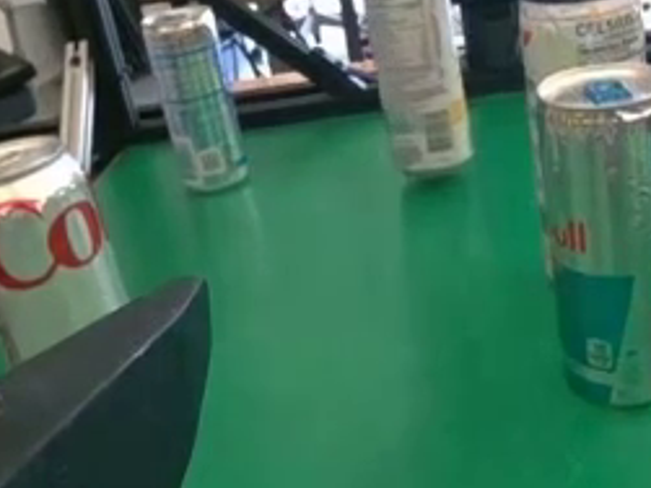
The image puts the spot at pixel 162,377 at a depth of 3.6 inches.
The image puts the spot at pixel 636,99 at a depth of 11.9 inches.
The image puts the spot at pixel 382,450 at a depth of 14.4 inches.
The image puts the spot at pixel 146,115 at a depth of 32.2 inches.
The image puts the spot at pixel 457,170 at a depth of 24.1 inches.
The image puts the spot at pixel 507,198 at a depth of 22.2 inches.
The depth of the spot at pixel 426,128 is 23.1 inches.
